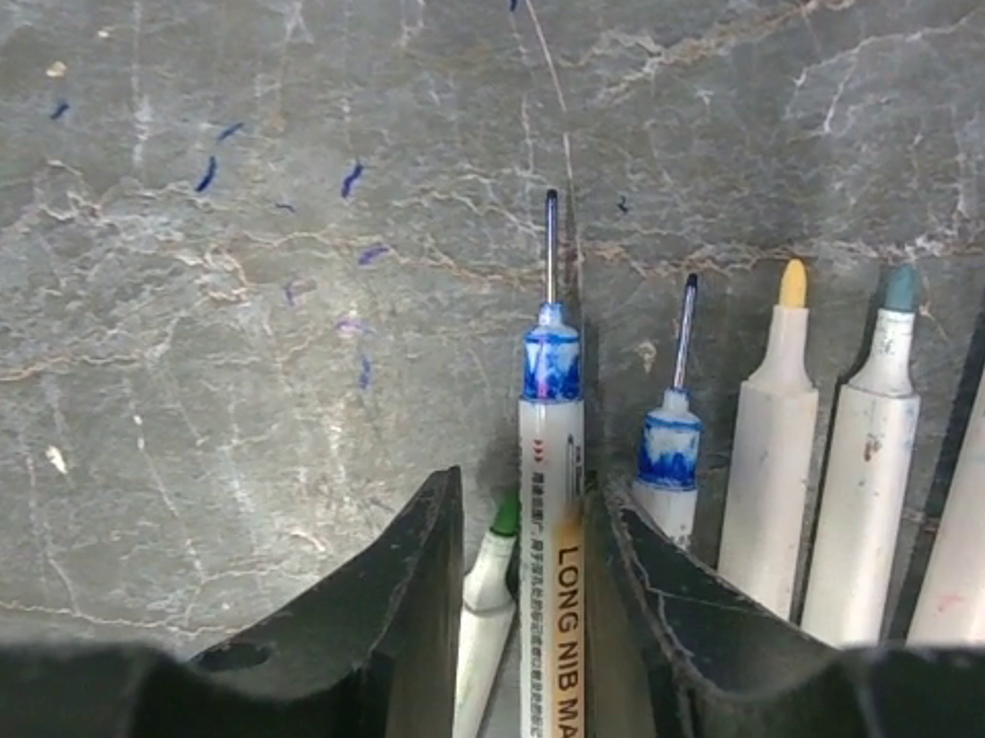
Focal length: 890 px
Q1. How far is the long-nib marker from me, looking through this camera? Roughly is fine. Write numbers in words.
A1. one hundred forty-one millimetres

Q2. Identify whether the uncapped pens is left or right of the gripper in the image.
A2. right

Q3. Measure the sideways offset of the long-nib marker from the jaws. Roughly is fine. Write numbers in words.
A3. right: five millimetres

